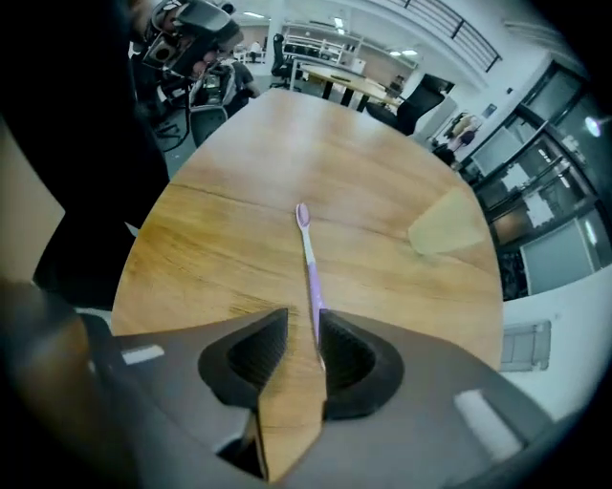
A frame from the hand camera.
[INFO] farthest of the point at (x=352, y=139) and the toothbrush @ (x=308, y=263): The point at (x=352, y=139).
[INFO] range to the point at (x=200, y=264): 11.1 cm.
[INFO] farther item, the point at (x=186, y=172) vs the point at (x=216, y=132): The point at (x=216, y=132).
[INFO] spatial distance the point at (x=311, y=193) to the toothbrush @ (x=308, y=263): 8.5 cm.
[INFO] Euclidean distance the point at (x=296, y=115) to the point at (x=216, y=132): 17.3 cm.
